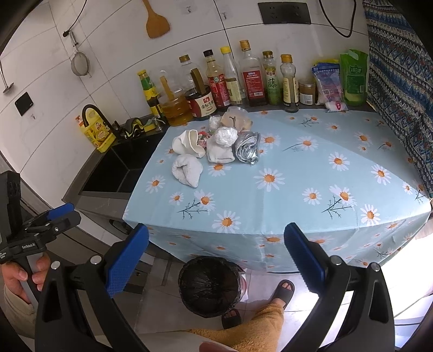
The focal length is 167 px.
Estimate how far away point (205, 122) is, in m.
0.586
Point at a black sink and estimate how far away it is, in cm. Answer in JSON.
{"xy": [118, 168], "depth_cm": 81.7}
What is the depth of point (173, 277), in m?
1.054
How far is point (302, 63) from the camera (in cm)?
41.7
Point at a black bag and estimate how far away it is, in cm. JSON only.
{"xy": [209, 287], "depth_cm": 62.2}
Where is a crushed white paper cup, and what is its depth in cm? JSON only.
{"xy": [189, 143], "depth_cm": 42.3}
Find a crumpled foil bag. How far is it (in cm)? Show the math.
Pixel: (247, 150)
Edges: (234, 146), (258, 148)
Apparent size = sqrt((258 - 234)^2 + (148 - 146)^2) = 24 px
Actual size ≈ 5.5 cm
Distance from the camera = focal length * actual size / apparent size = 167 * 5.5 / 24 = 38.3 cm
